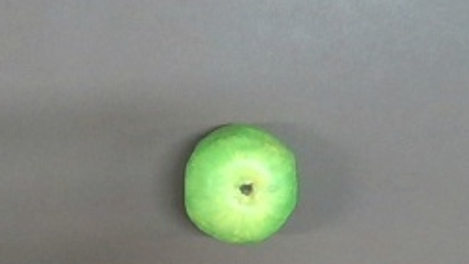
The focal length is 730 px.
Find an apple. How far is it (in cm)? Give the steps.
Location: (242, 172)
Edge pixels: (241, 125), (241, 242)
Size in the image = 242 - 125 = 117 px
Physical size ~ 7.5 cm
Distance from the camera = focal length * physical size / size in the image = 730 * 7.5 / 117 = 46.8 cm
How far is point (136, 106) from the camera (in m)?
0.514
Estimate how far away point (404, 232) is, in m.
0.533
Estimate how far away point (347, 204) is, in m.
0.529
